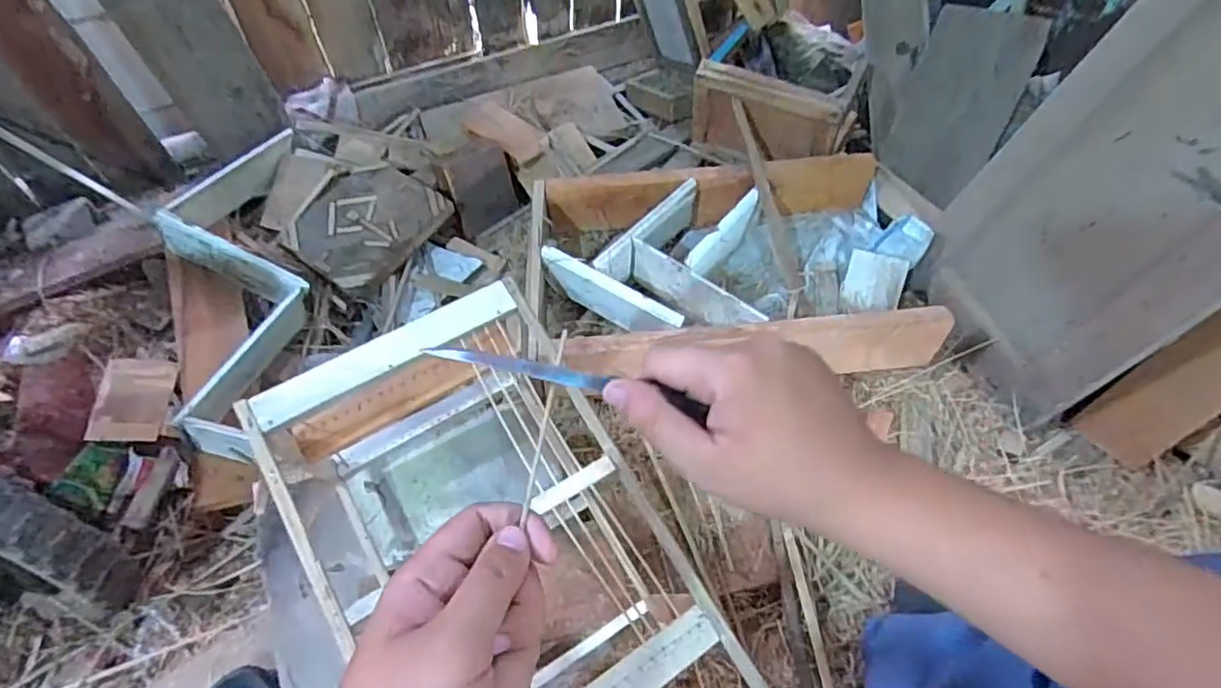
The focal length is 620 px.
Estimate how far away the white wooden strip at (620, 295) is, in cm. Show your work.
Endpoints: (540, 252), (680, 328)
Physical span ≈ 24.6 cm
Span in the image = √((680 − 540)² + (328 − 252)²) = 159 px
Distance = focal length × physical span / span in the image = 620 × 24.6 / 159 = 95.9 cm
